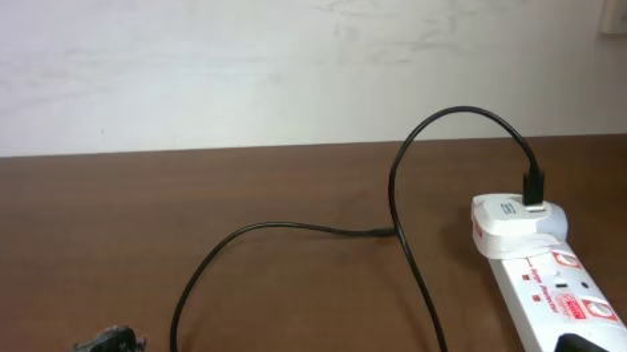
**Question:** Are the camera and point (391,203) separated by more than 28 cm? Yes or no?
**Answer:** Yes.

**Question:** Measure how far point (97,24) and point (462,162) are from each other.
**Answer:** That's roughly 50.4 cm.

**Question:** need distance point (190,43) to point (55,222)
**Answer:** The distance is about 27.3 cm.

